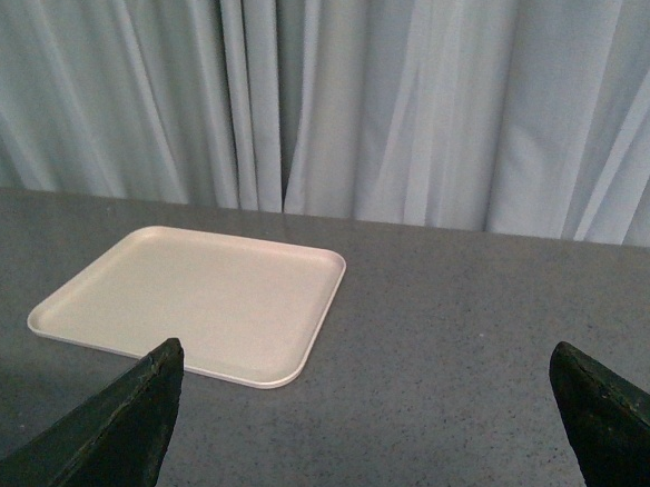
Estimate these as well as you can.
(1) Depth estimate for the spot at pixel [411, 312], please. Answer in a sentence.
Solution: The z-distance from the camera to the spot at pixel [411, 312] is 476 millimetres.
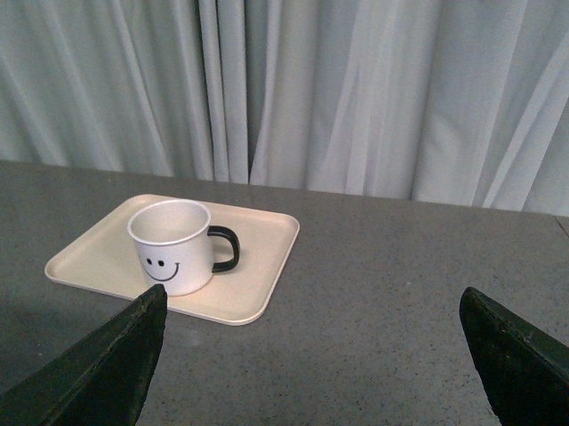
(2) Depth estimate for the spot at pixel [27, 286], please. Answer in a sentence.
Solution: The z-distance from the camera to the spot at pixel [27, 286] is 444 millimetres.
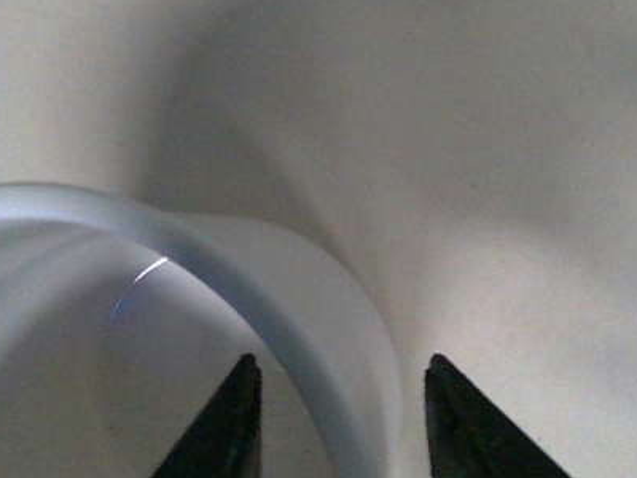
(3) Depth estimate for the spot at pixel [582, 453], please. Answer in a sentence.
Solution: The z-distance from the camera to the spot at pixel [582, 453] is 141 millimetres.
